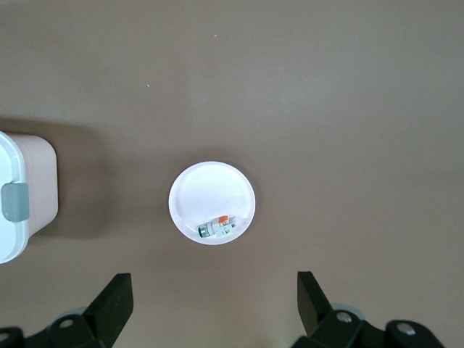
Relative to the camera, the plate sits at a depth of 60.4 centimeters.
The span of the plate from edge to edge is 18.3 centimeters.
